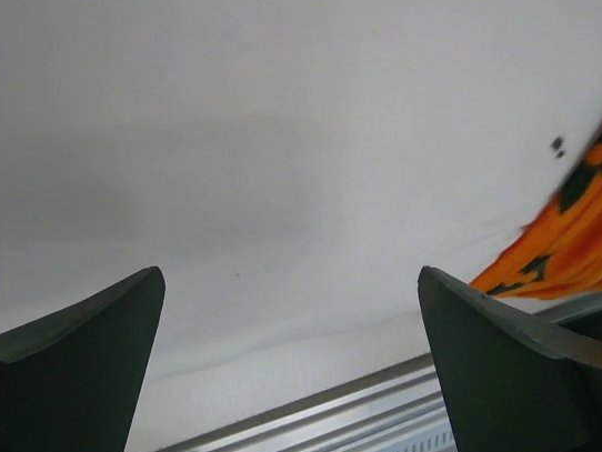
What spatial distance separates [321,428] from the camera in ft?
1.530

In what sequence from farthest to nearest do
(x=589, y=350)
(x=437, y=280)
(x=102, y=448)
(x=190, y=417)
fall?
(x=190, y=417) → (x=437, y=280) → (x=102, y=448) → (x=589, y=350)

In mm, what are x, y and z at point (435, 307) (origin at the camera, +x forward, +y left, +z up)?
(135, -41, -25)

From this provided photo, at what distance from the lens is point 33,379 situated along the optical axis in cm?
7.6

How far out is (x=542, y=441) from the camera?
7.7 cm

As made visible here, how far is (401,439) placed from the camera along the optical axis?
0.515 metres

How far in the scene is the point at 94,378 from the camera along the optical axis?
0.099 meters

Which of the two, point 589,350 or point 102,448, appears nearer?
point 589,350

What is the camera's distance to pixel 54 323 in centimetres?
9.5

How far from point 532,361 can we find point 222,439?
41.1cm

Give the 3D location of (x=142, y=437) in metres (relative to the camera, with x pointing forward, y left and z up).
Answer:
(0.395, 0.148, -0.195)

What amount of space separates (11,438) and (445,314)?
105 mm

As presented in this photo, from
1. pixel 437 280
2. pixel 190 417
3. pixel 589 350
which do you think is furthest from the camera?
pixel 190 417

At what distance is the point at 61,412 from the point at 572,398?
9.3 centimetres

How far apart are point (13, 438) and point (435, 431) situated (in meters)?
0.554

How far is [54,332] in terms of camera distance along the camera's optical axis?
0.089 meters

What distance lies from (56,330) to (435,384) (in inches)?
19.65

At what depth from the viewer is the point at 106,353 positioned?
0.105m

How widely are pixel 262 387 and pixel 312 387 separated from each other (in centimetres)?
5.5

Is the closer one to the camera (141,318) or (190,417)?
(141,318)

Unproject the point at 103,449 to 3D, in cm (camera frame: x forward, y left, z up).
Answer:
(10.4, 4.8, -5.4)

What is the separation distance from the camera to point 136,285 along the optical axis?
0.126 m

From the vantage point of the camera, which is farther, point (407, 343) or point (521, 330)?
point (407, 343)
